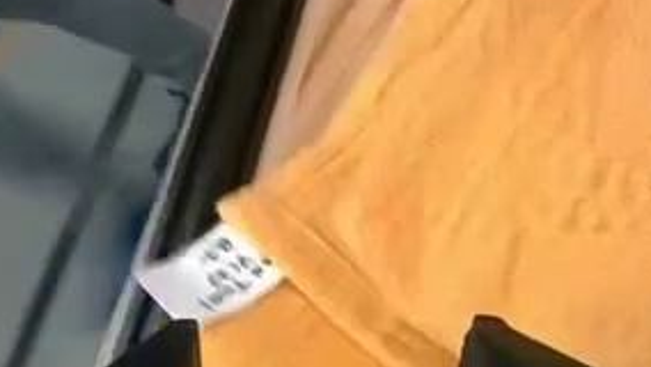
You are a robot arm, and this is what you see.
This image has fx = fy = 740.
How far does the camera sit from the white label at pixel (221, 274), in inches?
8.6
How far are the point at (535, 170) and the white label at pixel (221, 274) from each other, in inches?
3.7
Pick the nearer of the point at (49, 200) and the point at (537, 221).
point at (537, 221)
